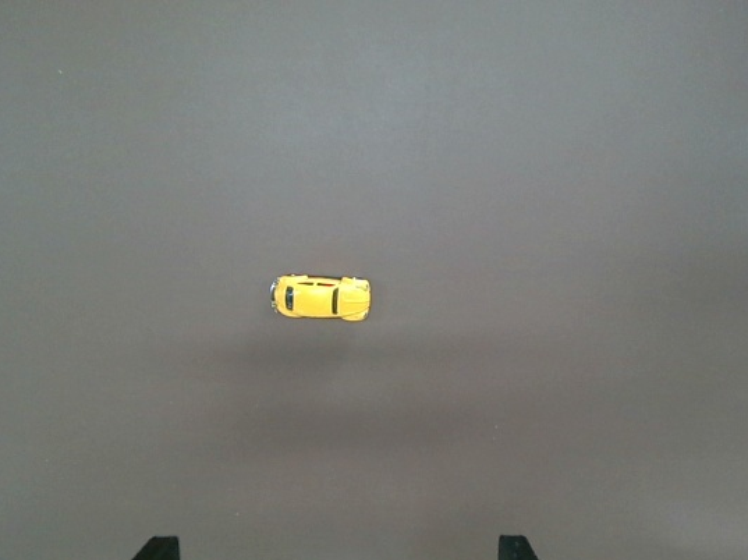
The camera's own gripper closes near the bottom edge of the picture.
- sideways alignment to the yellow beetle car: 7 centimetres left.
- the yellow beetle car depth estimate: 58 centimetres.
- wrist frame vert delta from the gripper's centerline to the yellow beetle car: 7 centimetres up.
